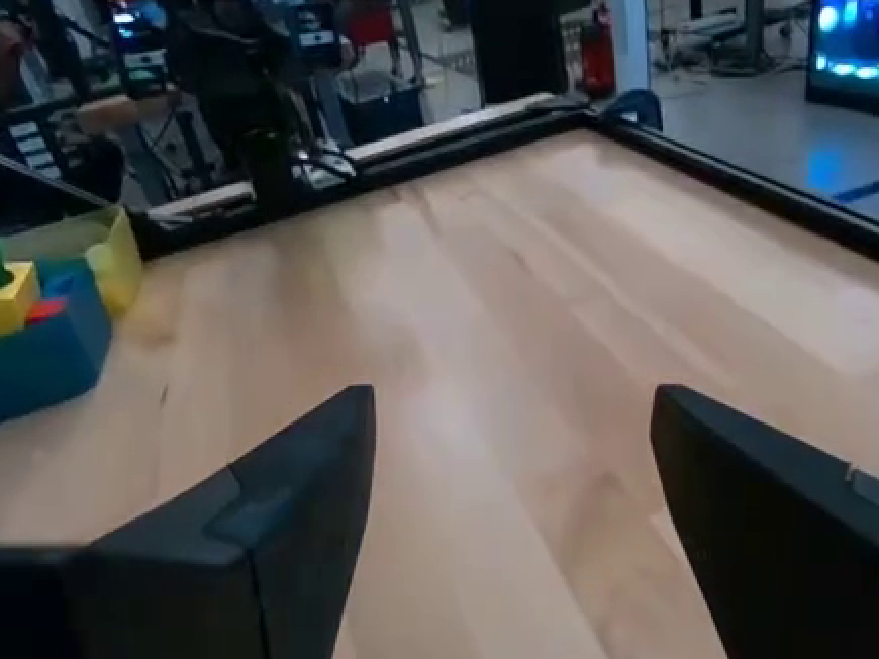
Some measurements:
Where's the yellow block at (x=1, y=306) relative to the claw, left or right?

left

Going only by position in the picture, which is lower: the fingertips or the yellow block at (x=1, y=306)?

the fingertips

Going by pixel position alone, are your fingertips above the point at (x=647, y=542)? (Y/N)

Y

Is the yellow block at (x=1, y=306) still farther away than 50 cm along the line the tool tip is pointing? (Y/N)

N

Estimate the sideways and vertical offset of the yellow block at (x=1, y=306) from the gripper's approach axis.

left 30.6 cm, down 8.9 cm

